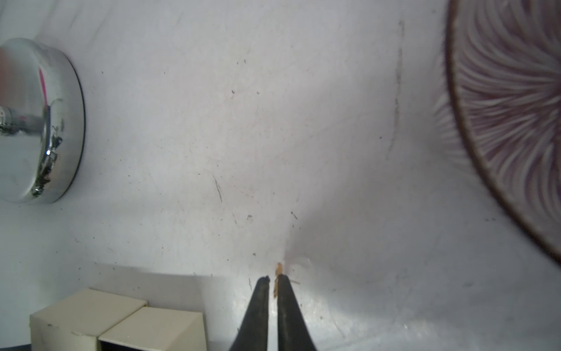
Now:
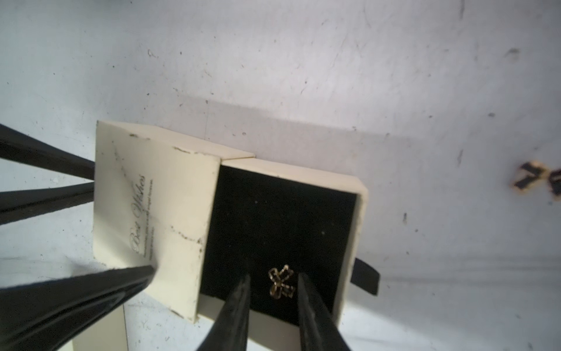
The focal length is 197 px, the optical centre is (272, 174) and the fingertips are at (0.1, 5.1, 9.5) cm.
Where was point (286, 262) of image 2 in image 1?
out of view
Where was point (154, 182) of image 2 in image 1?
out of view
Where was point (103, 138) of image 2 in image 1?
[35, 328]
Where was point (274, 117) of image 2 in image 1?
[152, 272]
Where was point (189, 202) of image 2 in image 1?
out of view
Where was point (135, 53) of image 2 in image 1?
[68, 242]
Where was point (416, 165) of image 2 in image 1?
[232, 292]
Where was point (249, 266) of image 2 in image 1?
out of view
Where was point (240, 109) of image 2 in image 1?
[132, 269]
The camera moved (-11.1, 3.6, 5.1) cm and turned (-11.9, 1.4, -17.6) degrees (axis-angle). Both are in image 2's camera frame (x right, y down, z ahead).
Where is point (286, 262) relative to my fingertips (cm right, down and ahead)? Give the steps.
In image 1: out of view, so can't triangulate
Depth by eye ≈ 9.6 cm
Right of the camera ≈ 0.7 cm
Down from the camera ≈ 4.0 cm
From the fingertips = (right, down, depth) - fingertips = (0.7, 4.0, 9.6) - (0.1, 5.1, 9.5) = (0.6, -1.1, 0.1) cm
Between the fingers? maybe
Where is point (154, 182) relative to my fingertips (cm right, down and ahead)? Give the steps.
In image 1: out of view, so can't triangulate
Depth by eye ≈ 9.5 cm
Right of the camera = (x - centre x) × depth / focal length = (154 - 272) × 9.5 / 197 = -5.7 cm
Down from the camera = (y - centre y) × depth / focal length = (182 - 174) × 9.5 / 197 = 0.4 cm
From the fingertips = (right, down, depth) - fingertips = (-5.7, 0.4, 9.5) - (0.1, 5.1, 9.5) = (-5.8, -4.7, 0.0) cm
Between the fingers? no
